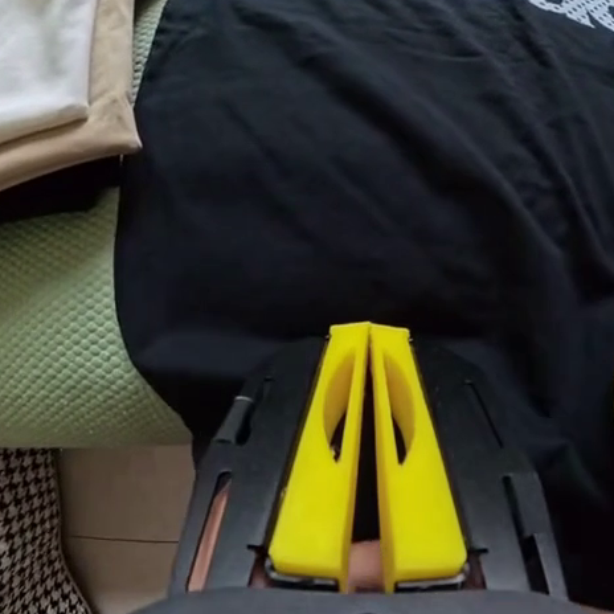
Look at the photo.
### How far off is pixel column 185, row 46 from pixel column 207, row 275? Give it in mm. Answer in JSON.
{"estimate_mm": 183}

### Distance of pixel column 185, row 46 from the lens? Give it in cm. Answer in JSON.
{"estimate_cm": 24.0}

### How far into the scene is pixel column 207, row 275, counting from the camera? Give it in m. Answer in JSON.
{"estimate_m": 0.214}

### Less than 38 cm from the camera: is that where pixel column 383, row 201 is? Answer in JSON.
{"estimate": true}

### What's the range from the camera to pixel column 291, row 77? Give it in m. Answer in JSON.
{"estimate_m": 0.228}

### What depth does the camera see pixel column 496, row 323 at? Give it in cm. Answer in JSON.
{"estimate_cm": 19.4}

